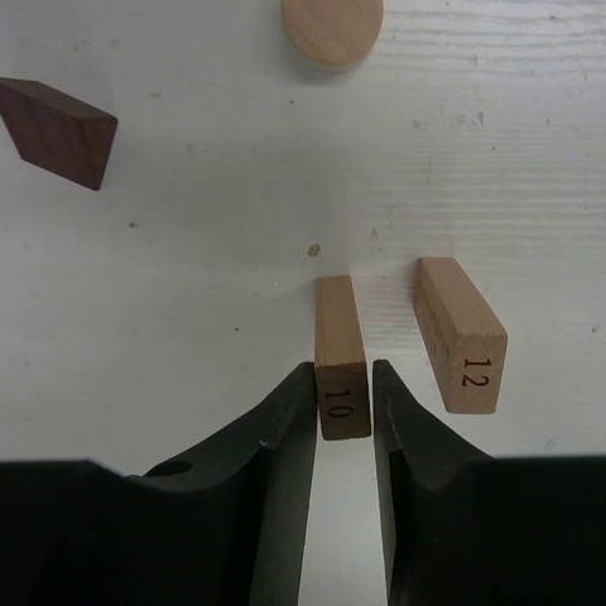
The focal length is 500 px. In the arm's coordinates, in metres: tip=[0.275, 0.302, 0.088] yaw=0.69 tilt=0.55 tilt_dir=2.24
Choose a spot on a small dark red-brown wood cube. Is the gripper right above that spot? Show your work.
Small dark red-brown wood cube: at (54, 130)
Spot straight below the gripper: (344, 370)
Gap right in the image ≈ -0.091 m
Gap up in the image ≈ 0.070 m
Image right, in the arm's axes = (cos(yaw), sin(yaw)) = (cos(0.69), sin(0.69)) = (0.771, 0.637)
Image up, in the arm's axes = (-sin(yaw), cos(yaw)) = (-0.637, 0.771)
Move = gap right × image right + gap up × image up = -0.091 × (0.771, 0.637) + 0.070 × (-0.637, 0.771) = (-0.115, -0.004) m
Goal = tip + move = (0.275, 0.302) + (-0.115, -0.004) = (0.160, 0.298) m
Length of the move = √((-0.115)² + (-0.004)²) = 0.115 m
Lined up (within 0.02 m)? 0.115 ≥ 0.02, so no
